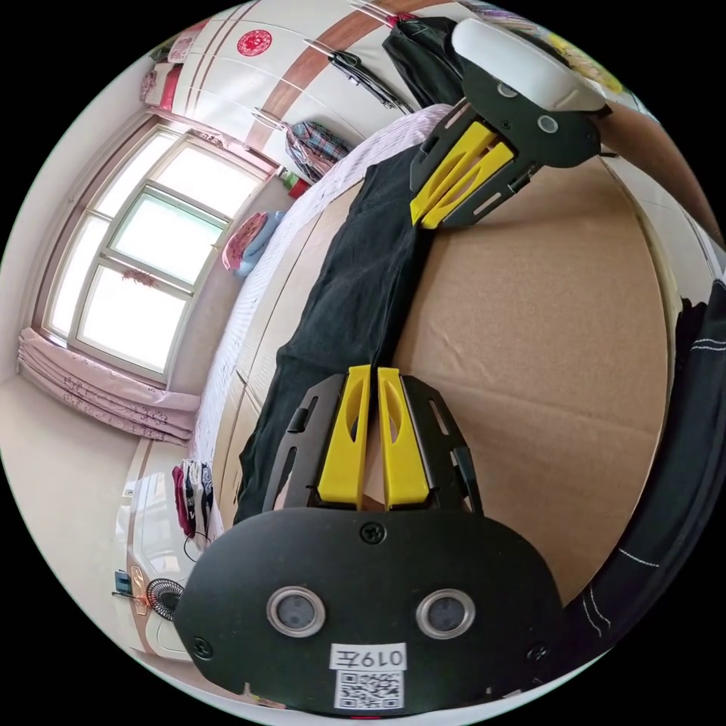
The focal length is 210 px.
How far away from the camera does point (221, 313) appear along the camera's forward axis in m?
2.356

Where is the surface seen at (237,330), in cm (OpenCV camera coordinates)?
(-97.9, -29.9, 143.5)

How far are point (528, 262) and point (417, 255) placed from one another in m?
0.140

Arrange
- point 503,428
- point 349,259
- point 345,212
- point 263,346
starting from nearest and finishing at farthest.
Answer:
point 503,428, point 349,259, point 345,212, point 263,346

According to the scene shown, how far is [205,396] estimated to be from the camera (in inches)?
75.69

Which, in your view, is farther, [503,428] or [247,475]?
[247,475]

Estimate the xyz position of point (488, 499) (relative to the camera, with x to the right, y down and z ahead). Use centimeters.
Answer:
(9.9, 10.6, 13.9)

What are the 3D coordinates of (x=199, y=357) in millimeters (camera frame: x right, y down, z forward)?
(-2157, -157, 2252)

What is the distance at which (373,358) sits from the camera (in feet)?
0.813

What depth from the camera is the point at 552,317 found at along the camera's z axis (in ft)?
0.462

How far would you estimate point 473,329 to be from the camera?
0.194 meters

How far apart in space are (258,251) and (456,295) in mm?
2415

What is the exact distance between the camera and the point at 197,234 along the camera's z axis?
2.127 metres

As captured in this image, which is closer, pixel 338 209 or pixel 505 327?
pixel 505 327

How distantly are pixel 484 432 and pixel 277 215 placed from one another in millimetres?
2802

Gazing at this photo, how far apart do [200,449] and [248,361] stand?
4.527 feet

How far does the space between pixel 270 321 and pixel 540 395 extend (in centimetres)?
77.8

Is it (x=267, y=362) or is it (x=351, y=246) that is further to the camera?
(x=267, y=362)

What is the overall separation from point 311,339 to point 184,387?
284.5 centimetres

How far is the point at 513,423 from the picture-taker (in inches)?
5.75

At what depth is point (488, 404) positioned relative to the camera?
16.6 cm

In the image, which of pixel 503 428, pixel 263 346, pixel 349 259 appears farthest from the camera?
pixel 263 346

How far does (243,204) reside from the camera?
7.590ft
